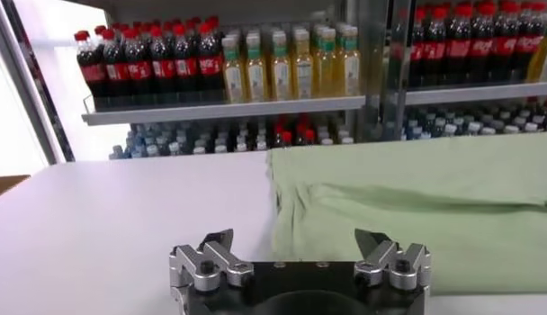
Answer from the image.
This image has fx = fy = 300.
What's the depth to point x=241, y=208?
about 313 millimetres
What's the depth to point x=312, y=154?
about 412 millimetres
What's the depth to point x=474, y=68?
about 918 millimetres
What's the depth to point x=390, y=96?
about 821 millimetres
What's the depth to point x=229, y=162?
about 408 millimetres
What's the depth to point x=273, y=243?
about 255 millimetres
